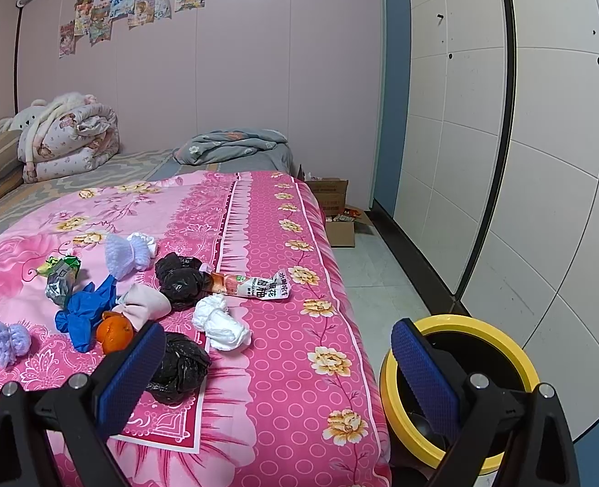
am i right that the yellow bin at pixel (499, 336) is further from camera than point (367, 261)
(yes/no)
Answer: No.
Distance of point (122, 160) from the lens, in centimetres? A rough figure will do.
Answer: 147 centimetres from the camera.
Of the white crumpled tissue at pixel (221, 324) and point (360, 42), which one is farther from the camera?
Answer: Point (360, 42), I'd say.
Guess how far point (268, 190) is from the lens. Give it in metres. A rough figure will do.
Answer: It's roughly 0.79 metres from the lens.
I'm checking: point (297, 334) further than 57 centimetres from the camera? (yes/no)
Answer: No.
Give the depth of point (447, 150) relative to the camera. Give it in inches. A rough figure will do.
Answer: 41 inches from the camera.
